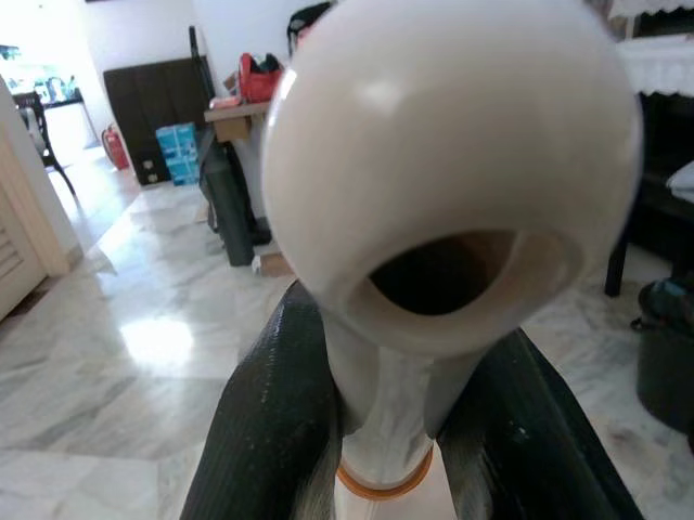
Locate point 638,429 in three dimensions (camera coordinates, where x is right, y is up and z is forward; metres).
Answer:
(0.634, -0.378, 0.966)

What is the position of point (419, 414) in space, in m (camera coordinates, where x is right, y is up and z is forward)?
(0.010, -0.024, 0.067)

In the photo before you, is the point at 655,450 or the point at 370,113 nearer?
the point at 370,113

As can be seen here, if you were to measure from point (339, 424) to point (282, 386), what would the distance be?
0.039ft

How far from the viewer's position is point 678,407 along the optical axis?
0.93 m

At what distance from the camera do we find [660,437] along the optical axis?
37.16 inches

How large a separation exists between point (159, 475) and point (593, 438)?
1.19 metres

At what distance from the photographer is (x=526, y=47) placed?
0.151 feet

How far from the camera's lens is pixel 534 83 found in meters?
0.05

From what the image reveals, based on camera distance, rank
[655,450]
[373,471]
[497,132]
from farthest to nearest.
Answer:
[655,450]
[373,471]
[497,132]

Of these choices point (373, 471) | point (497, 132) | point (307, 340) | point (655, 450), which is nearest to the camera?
point (497, 132)

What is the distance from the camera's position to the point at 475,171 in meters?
0.05

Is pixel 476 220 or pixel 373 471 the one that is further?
pixel 373 471

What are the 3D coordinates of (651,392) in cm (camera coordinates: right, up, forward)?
(66.8, -29.9, 97.4)

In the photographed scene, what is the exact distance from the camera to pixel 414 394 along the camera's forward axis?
6.1cm

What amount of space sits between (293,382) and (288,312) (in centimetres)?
1.5

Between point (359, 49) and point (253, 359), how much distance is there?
0.05 metres

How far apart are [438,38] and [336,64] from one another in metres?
0.01

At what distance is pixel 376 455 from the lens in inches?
3.37

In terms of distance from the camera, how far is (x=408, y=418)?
6.8cm

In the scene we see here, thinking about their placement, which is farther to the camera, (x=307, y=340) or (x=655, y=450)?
(x=655, y=450)

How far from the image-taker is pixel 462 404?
0.07 m
